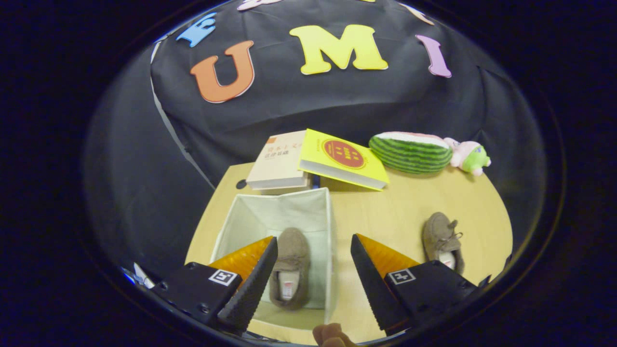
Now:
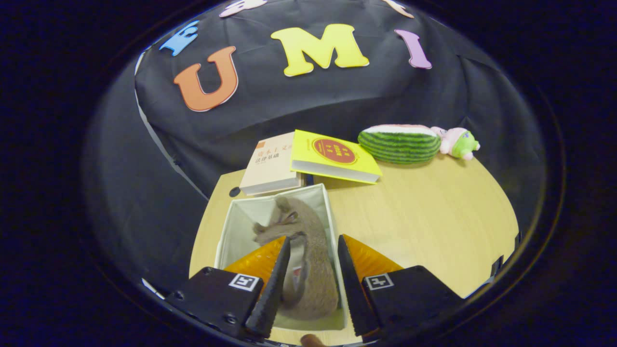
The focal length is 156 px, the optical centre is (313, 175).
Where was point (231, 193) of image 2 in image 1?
[238, 185]
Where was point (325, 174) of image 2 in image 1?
[332, 176]
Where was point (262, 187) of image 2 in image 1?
[268, 183]
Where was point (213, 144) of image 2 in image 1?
[224, 136]
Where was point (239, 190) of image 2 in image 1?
[245, 183]
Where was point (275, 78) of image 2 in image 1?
[292, 75]
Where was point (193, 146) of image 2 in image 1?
[205, 136]
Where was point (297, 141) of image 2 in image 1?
[307, 141]
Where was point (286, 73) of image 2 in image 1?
[303, 71]
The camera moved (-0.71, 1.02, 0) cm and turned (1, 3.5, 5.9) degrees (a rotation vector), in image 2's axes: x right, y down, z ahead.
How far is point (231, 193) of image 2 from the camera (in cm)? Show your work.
In image 1: (238, 185)
Lens distortion: too large to triangulate
Depth by eye ~ 55.1 cm
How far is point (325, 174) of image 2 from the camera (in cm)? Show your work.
In image 1: (332, 176)
Lens distortion: small
Corrected for the turn = (332, 176) rotated by (-1, -3.5, -5.9) degrees = (323, 177)
Parallax in y = 177 - 174 = 3 px, too small to triangulate
Depth by eye ~ 38.8 cm
